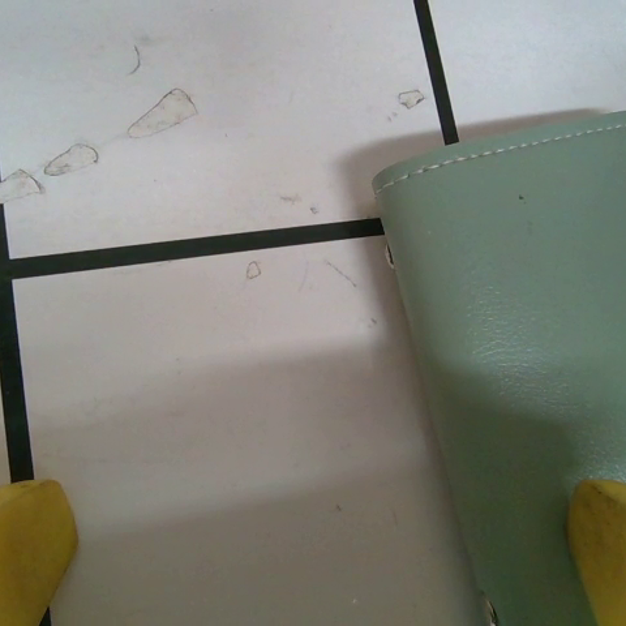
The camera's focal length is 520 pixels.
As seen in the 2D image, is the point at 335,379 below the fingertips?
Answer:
No.
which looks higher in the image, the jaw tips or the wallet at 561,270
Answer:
In the image, the wallet at 561,270 appears higher than the jaw tips.
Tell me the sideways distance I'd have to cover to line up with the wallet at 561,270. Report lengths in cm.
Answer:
Best guess: 4.8 centimeters to the right.
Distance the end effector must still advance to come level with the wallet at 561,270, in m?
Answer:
Roughly 0.025 meters.
